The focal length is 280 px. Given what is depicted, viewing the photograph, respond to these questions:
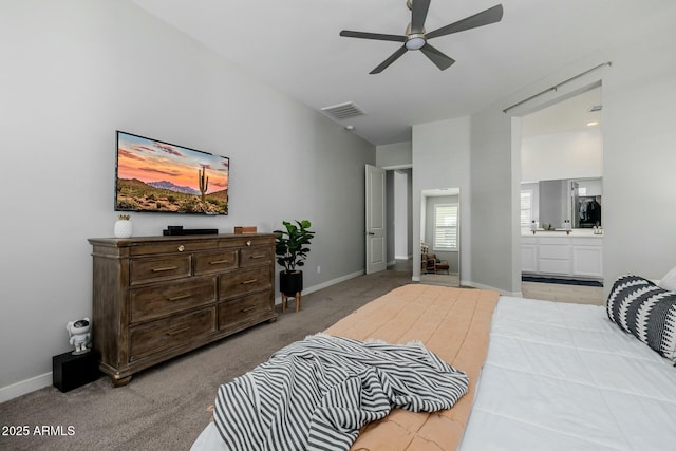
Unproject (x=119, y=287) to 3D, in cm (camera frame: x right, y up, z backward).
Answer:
(-148, -42, -192)

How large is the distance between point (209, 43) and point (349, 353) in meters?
3.36

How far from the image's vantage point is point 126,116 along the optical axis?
7.77 feet

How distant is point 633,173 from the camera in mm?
2771

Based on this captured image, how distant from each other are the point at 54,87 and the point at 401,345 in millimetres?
2815

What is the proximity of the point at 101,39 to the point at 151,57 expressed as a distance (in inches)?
14.7

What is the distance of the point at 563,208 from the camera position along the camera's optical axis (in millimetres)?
5824

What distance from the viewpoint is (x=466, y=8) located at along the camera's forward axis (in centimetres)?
248

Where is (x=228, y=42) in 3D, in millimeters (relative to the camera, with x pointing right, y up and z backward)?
(-1141, 1906, -2943)

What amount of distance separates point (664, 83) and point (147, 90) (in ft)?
15.4

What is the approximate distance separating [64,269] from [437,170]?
5283 millimetres

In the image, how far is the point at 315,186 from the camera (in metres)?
4.75

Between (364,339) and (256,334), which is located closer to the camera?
(364,339)

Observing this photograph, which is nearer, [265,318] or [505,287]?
[265,318]

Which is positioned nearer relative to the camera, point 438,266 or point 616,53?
point 616,53

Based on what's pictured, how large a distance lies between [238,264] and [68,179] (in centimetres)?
142

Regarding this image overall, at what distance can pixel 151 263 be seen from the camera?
209 centimetres

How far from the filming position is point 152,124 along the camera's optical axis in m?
2.55

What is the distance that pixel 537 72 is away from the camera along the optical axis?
142 inches

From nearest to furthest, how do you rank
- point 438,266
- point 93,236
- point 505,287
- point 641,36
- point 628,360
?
point 628,360
point 93,236
point 641,36
point 505,287
point 438,266

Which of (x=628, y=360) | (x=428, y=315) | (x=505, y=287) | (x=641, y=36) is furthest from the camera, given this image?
(x=505, y=287)

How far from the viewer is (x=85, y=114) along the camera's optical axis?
2135 mm

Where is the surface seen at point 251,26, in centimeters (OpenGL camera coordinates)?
(-82, 190, -270)
